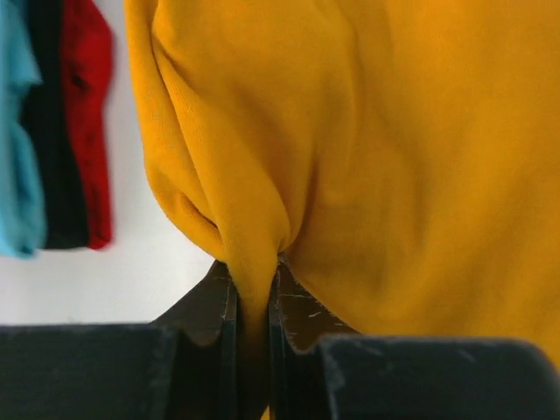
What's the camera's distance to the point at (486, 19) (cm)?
The range from the camera to the point at (486, 19) is 13.4 cm.

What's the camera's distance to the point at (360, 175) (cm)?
The range from the camera to the point at (360, 175) is 14.5 cm.

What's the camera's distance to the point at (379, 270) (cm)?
The range from the camera to the point at (379, 270) is 14.7 cm.

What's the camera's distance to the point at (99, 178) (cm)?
The range from the camera to the point at (99, 178) is 26.3 cm.

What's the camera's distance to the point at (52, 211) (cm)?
The range from the camera to the point at (52, 211) is 23.3 cm.

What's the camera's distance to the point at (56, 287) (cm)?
The range from the camera to the point at (56, 287) is 32.6 cm.

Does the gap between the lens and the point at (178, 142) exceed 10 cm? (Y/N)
Y.

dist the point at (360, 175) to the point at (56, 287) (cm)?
distance from the point at (360, 175) to the point at (56, 287) is roughly 30.5 cm

